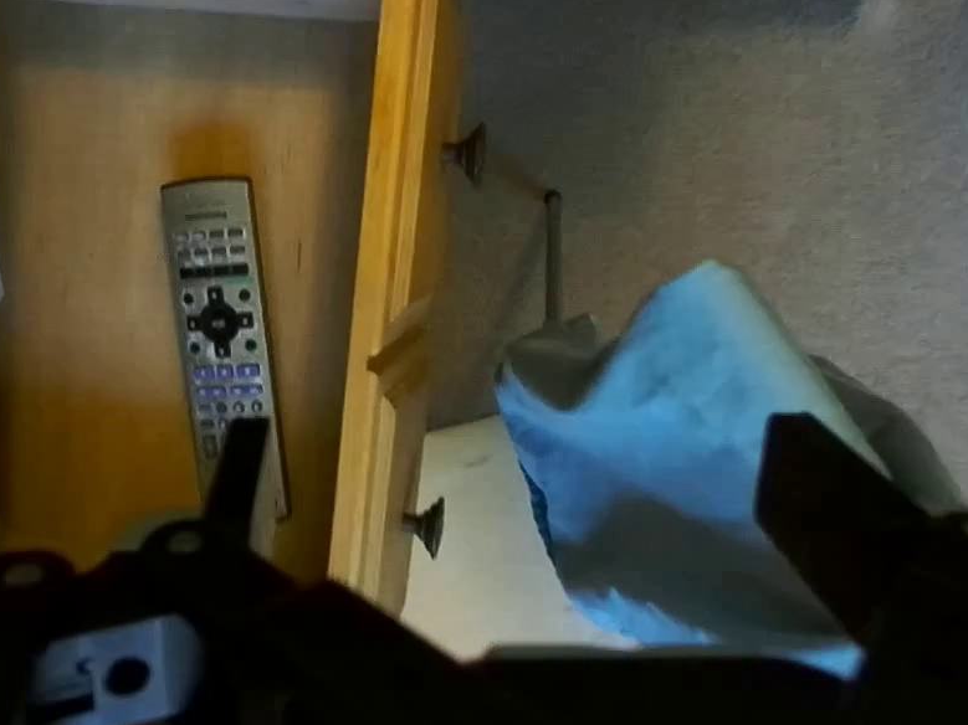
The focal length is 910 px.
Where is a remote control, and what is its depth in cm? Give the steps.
Position in the image: (209, 206)
Edges: (181, 356), (269, 345)
Size in pixels = sqrt((269 - 181)^2 + (356 - 345)^2) = 89 px
Real size: about 5.1 cm
Depth = focal length * real size / size in pixels = 910 * 5.1 / 89 = 52.1 cm
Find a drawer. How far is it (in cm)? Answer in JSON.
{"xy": [198, 60], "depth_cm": 51.0}
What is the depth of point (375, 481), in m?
0.42
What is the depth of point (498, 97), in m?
1.02
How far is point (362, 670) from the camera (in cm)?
8.5
